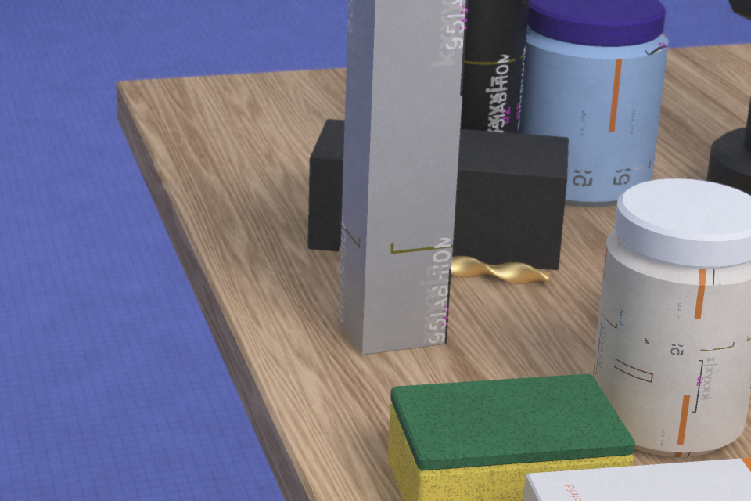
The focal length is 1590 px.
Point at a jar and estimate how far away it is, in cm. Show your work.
Position in the image: (596, 90)
Edges: (522, 95), (660, 106)
Size in pixels = sqrt((660 - 522)**2 + (106 - 95)**2) = 138 px
Physical size ~ 7.8 cm
Depth = focal length * physical size / size in pixels = 1590 * 7.8 / 138 = 89.9 cm
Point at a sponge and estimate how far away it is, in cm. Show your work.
Position in the image: (500, 435)
Edges: (388, 448), (628, 432)
Size in pixels = sqrt((628 - 388)**2 + (448 - 432)**2) = 241 px
Physical size ~ 9.7 cm
Depth = focal length * physical size / size in pixels = 1590 * 9.7 / 241 = 64.0 cm
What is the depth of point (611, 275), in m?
0.653
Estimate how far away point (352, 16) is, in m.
0.699
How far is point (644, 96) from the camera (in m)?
0.886
